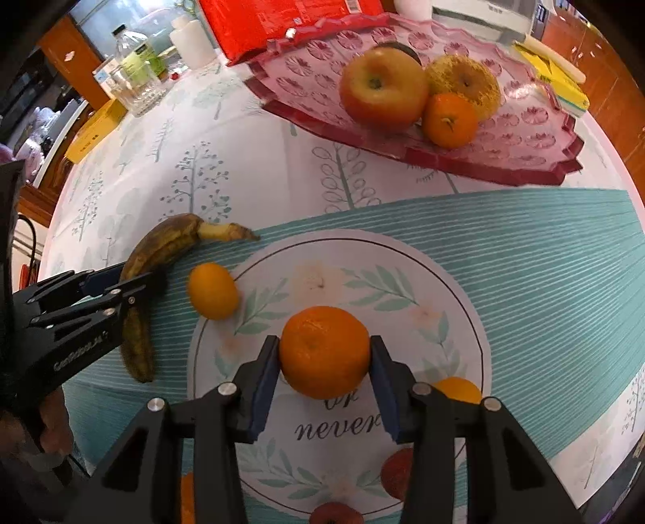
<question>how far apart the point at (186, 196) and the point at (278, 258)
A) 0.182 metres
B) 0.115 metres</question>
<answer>B) 0.115 metres</answer>
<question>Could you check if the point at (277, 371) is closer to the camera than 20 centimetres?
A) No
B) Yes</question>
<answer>B) Yes</answer>
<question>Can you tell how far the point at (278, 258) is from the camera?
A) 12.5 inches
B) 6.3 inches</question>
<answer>B) 6.3 inches</answer>
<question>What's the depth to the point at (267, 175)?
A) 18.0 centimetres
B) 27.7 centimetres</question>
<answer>A) 18.0 centimetres</answer>
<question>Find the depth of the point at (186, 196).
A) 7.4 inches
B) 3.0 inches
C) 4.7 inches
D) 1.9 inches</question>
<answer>A) 7.4 inches</answer>
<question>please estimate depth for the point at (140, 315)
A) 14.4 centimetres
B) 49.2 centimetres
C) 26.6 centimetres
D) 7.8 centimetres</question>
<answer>A) 14.4 centimetres</answer>
